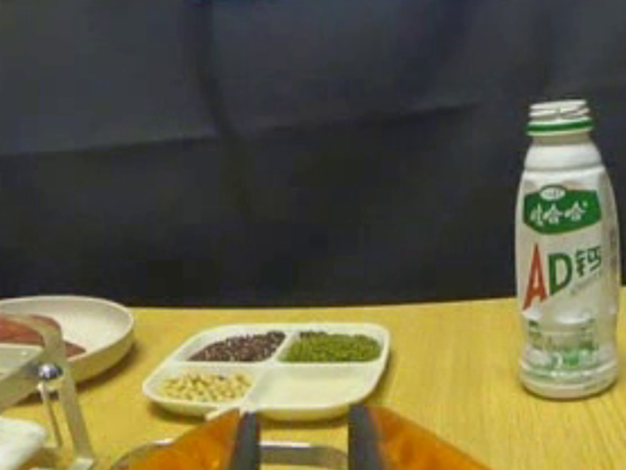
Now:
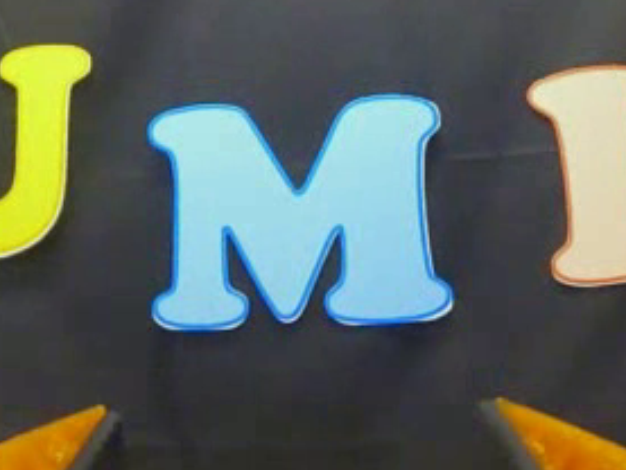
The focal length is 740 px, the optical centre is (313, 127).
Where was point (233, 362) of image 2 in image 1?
[273, 22]
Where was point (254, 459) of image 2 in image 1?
[303, 136]
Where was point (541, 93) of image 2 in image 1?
out of view
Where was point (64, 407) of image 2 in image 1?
[96, 98]
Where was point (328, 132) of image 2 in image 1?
out of view
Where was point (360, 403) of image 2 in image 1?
[414, 59]
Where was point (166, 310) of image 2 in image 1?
out of view
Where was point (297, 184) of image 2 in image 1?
out of view
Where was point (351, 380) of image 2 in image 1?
[402, 32]
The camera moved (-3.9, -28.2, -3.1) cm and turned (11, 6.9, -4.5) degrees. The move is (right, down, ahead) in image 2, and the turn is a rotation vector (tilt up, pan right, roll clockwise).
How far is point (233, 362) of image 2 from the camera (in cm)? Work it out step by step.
In image 1: (273, 22)
Lens distortion: too large to triangulate
Estimated depth ≈ 78.1 cm
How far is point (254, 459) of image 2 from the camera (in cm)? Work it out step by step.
In image 1: (303, 136)
Lens distortion: too large to triangulate
Estimated depth ≈ 75.5 cm
